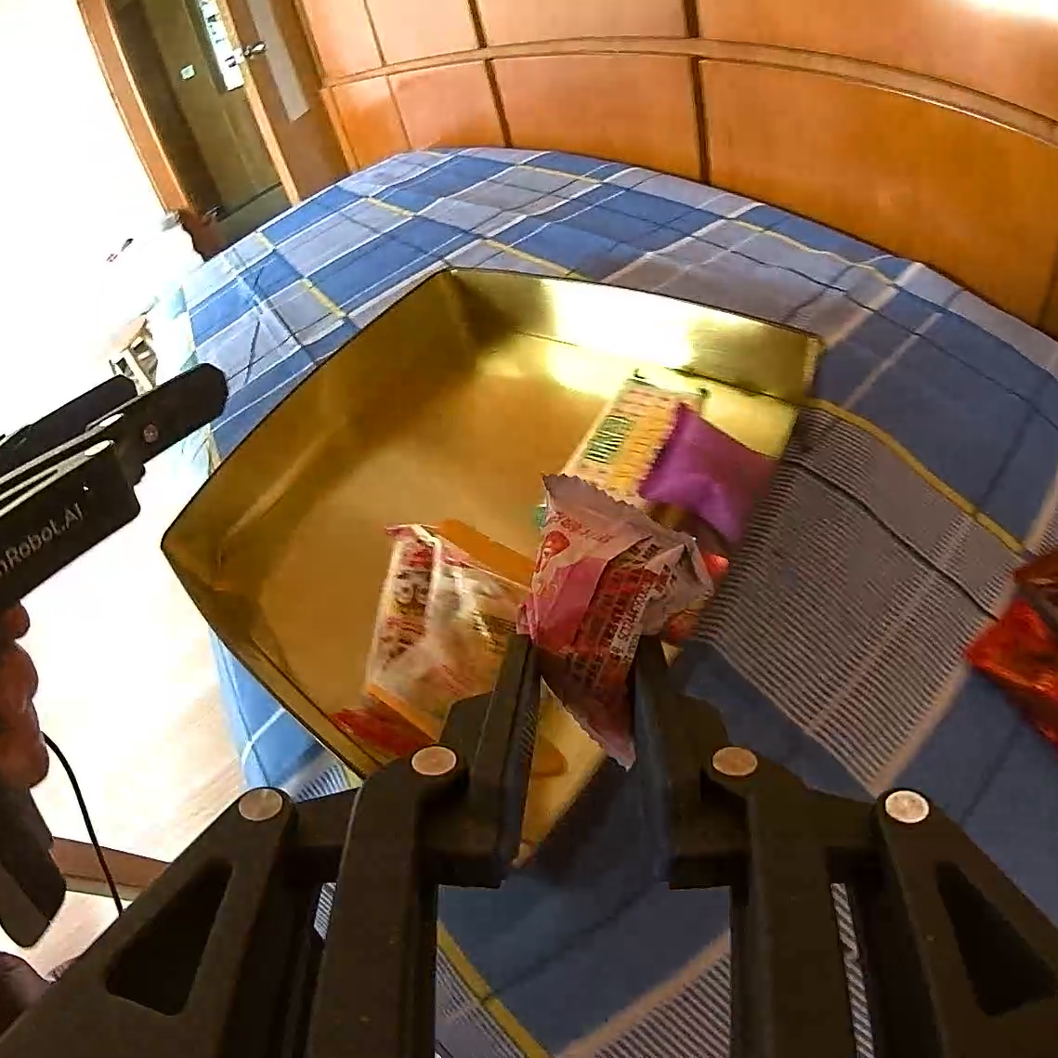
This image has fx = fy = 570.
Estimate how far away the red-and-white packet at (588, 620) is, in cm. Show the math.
Actual size ≈ 4.3 cm
Edge pixels: (555, 693), (639, 510)
Size in the image = sqrt((639 - 555)^2 + (693 - 510)^2) = 201 px
Distance = focal length * actual size / size in the image = 570 * 4.3 / 201 = 12.2 cm
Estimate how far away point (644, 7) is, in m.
0.420
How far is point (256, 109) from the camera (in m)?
1.396
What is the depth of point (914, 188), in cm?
36.4
